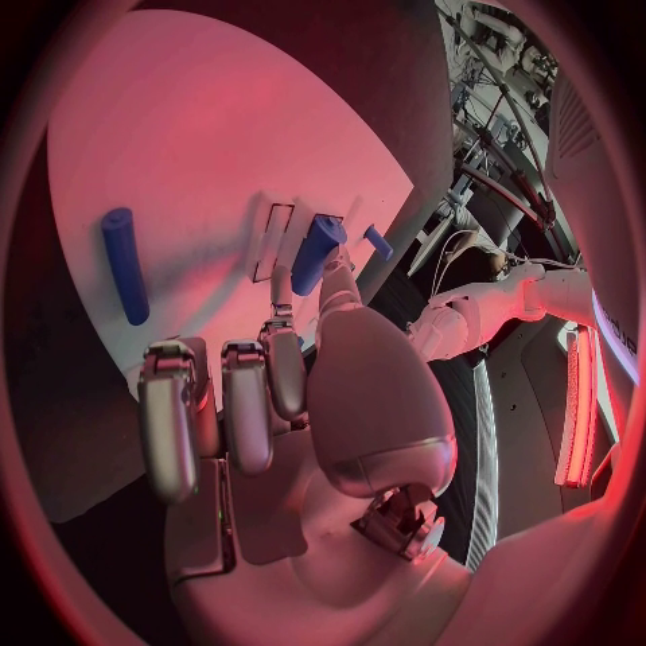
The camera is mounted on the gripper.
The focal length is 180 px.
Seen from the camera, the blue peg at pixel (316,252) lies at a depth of 5.4in.
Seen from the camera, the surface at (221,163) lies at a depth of 2.8in.
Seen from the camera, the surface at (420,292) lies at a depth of 84.9in.
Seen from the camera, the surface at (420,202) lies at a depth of 13.8in.
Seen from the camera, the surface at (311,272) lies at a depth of 5.9in.
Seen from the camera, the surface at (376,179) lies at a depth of 6.8in.
